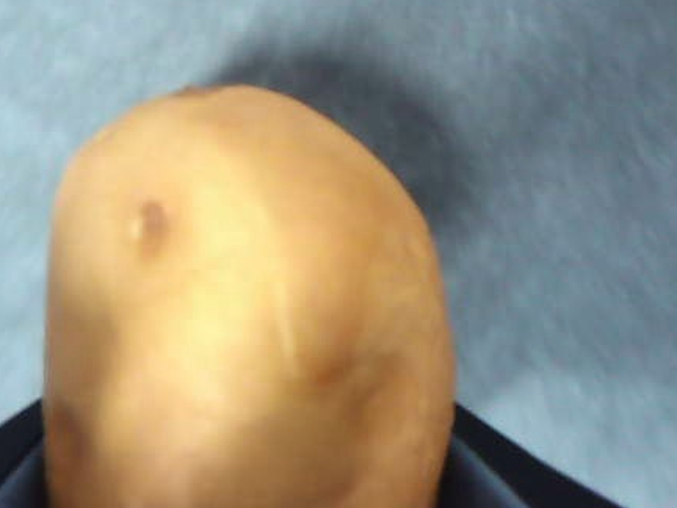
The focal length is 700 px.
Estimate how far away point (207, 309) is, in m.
0.076
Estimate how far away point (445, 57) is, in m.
0.128
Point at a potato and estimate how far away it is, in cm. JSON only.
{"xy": [251, 362], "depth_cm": 7.4}
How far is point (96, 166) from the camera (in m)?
0.091
